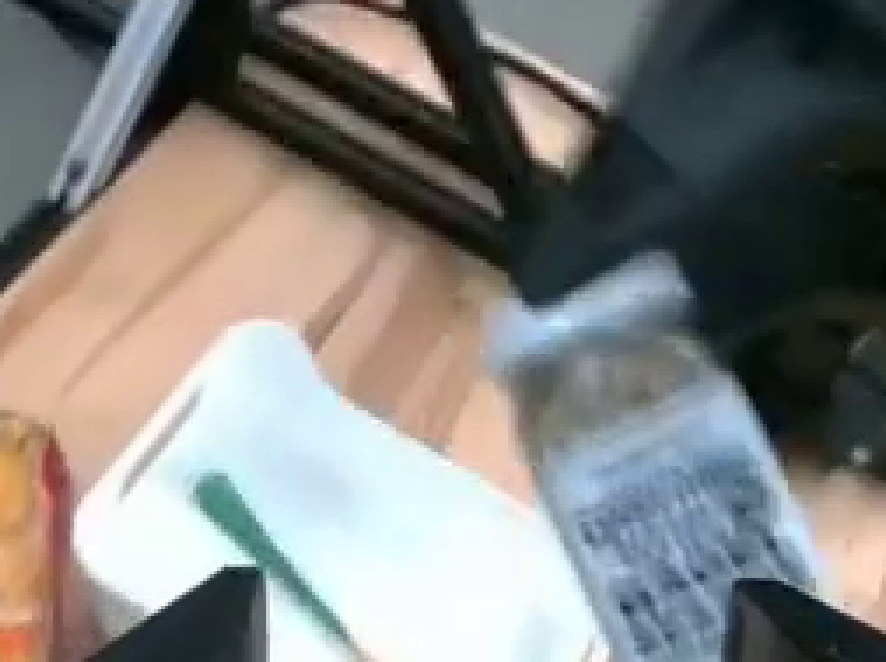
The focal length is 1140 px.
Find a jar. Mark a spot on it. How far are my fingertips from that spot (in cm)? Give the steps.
Where the fingertips would meet: at (507, 621), depth ≈ 10.9 cm
Jar: at (656, 527), depth ≈ 20.6 cm
Ahead = object depth - fingertip depth = 20.6 - 10.9 = 9.7 cm
Right of the fingertips ≈ 3.7 cm
Down from the fingertips ≈ -0.1 cm
Straight-line distance = √(ahead² + right² + down²) = √(9.7² + 3.7² + (-0.1)²) = 10.4 cm
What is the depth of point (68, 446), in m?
0.51
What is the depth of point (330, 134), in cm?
64.2
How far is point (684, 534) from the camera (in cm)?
20.5
